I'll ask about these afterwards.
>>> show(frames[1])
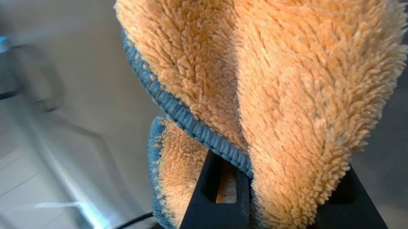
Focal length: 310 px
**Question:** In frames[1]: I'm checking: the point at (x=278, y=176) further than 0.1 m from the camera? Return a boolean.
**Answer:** false

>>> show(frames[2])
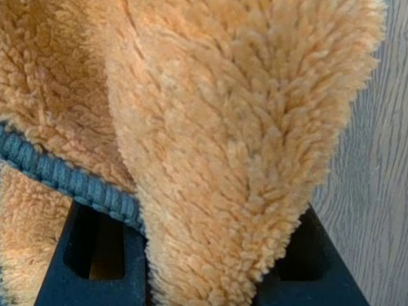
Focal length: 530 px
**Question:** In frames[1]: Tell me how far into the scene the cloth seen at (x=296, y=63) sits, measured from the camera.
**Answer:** 0.064 m

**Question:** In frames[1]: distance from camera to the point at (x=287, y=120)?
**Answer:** 0.068 m

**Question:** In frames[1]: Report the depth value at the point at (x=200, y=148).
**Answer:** 0.108 m

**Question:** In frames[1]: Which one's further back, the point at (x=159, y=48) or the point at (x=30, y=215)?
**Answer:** the point at (x=30, y=215)

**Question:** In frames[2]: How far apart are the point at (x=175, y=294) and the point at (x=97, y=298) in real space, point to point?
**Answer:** 0.011 m

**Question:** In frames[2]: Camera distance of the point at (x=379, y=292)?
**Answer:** 0.549 m

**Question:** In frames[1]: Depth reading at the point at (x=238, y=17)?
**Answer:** 0.070 m

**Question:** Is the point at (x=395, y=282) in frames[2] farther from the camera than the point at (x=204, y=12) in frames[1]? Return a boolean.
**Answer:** true

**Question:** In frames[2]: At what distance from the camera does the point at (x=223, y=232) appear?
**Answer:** 0.073 m

